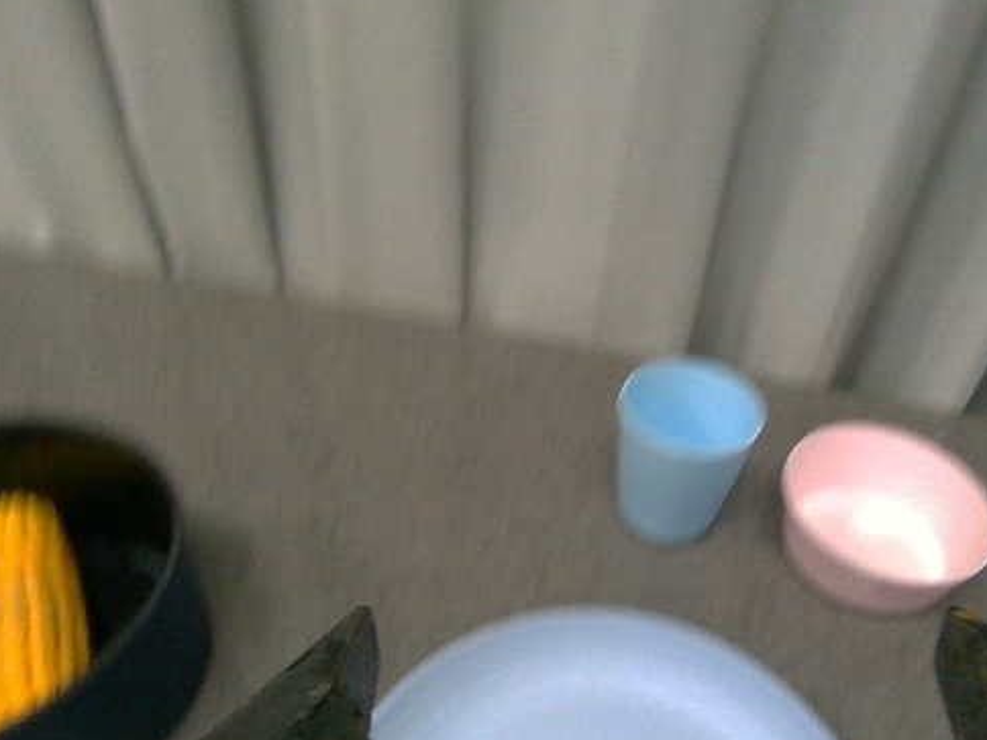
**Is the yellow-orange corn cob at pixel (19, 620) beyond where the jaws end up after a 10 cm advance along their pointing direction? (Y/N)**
Y

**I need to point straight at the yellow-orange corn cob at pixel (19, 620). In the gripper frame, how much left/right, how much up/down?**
left 24.8 cm / down 16.9 cm

